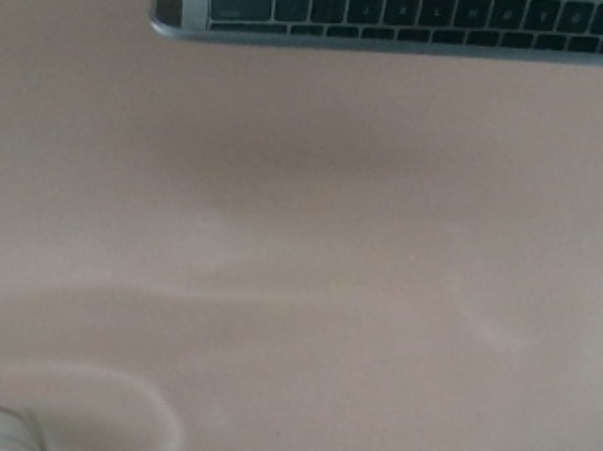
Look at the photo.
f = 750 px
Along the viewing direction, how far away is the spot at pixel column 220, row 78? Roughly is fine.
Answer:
420 millimeters.
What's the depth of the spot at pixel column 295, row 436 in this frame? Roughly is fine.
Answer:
633 millimeters.
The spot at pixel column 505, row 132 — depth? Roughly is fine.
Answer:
459 millimeters.
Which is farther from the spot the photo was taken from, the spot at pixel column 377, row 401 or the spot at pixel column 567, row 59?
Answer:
The spot at pixel column 377, row 401.
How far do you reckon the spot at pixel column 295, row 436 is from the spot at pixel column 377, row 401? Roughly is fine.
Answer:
78 millimeters.
